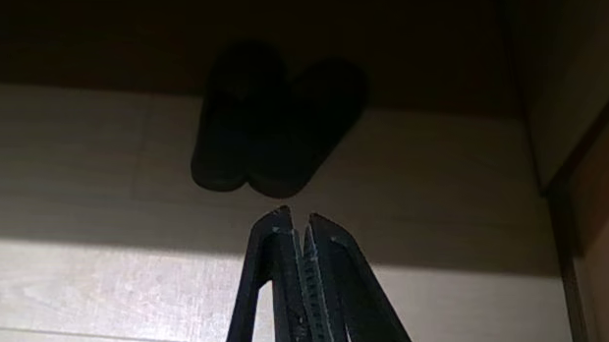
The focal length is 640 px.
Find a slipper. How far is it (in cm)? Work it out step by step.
Position in the image: (246, 86)
Endpoints: (202, 109), (277, 124)
Apparent size = sqrt((277 - 202)**2 + (124 - 109)**2) = 76 px
Actual size ~ 11.3 cm
Distance from the camera = focal length * actual size / apparent size = 640 * 11.3 / 76 = 95.2 cm
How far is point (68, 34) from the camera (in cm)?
98.1
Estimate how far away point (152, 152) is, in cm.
87.7
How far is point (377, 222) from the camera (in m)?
0.833
